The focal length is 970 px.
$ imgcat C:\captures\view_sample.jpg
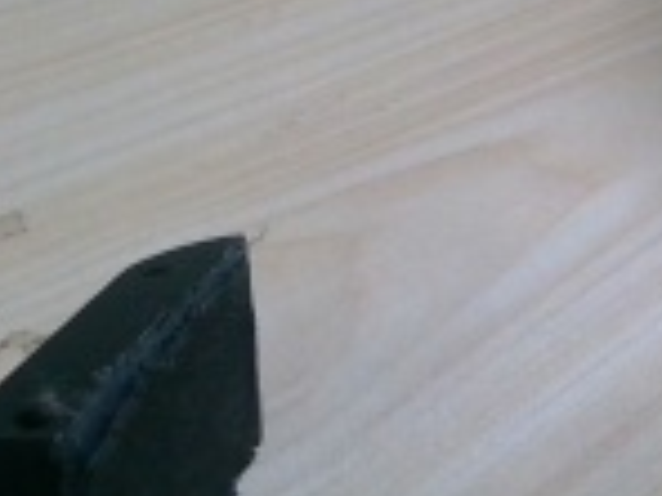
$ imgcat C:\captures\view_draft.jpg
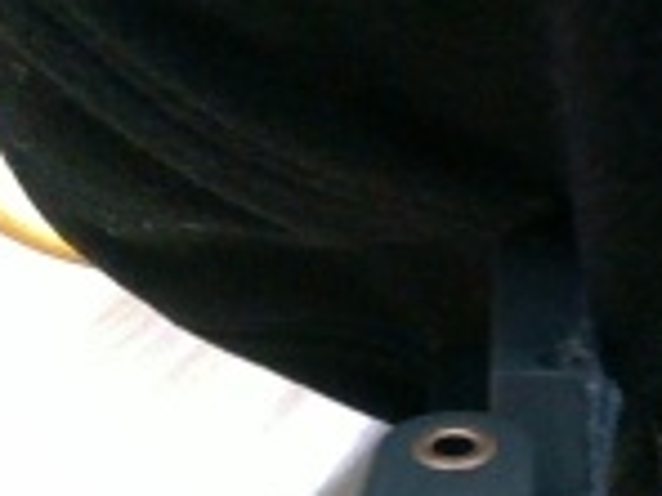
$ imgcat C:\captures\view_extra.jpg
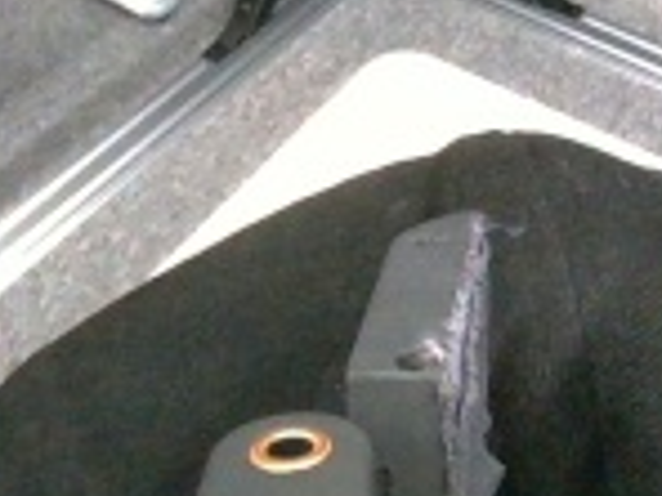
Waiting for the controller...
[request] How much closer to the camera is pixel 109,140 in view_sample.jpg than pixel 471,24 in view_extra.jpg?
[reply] 131 centimetres
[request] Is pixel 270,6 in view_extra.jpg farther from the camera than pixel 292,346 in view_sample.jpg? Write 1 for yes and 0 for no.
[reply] 1
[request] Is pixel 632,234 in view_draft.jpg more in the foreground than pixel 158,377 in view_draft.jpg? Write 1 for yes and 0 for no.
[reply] 1
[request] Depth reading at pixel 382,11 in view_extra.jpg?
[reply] 156 centimetres
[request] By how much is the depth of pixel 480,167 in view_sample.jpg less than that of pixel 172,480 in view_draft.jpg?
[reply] 5 centimetres
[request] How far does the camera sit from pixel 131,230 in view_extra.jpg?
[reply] 134 centimetres
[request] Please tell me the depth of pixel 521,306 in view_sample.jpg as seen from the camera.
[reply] 18 centimetres
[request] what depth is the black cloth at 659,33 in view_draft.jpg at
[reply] 6 centimetres
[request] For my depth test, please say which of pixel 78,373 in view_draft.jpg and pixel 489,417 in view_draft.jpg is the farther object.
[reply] pixel 78,373 in view_draft.jpg
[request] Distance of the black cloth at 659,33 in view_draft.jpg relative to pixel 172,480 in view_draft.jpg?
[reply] 22 centimetres
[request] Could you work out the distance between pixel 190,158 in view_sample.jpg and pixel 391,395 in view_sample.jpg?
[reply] 7 centimetres
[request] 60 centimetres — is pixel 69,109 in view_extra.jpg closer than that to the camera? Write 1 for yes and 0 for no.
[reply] 0
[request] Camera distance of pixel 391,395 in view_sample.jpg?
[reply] 17 centimetres
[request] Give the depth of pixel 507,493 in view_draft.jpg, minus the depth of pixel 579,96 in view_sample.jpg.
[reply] -15 centimetres
